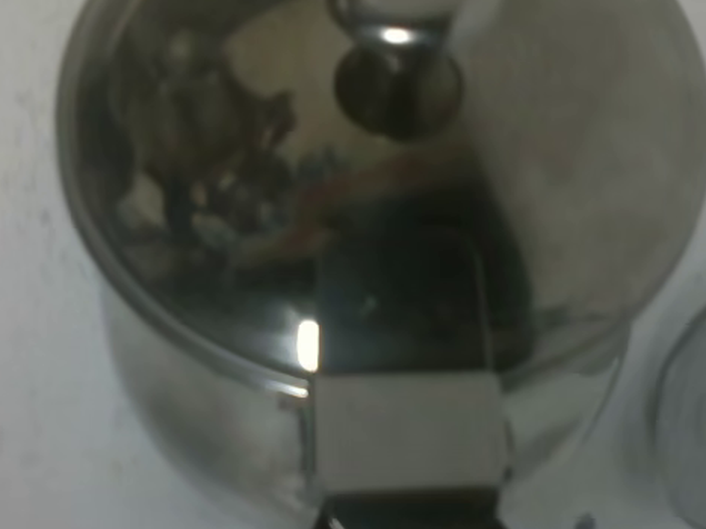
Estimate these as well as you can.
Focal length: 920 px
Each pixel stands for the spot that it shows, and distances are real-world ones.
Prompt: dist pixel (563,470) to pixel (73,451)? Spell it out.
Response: fifteen centimetres

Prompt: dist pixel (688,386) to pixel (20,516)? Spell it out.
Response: twenty-one centimetres

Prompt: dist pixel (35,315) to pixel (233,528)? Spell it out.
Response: eight centimetres

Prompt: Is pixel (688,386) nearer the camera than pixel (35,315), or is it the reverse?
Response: pixel (35,315)

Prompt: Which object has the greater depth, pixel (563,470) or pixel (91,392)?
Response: pixel (563,470)

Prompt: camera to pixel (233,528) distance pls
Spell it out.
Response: twenty-six centimetres

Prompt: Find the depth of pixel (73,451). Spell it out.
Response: twenty-four centimetres

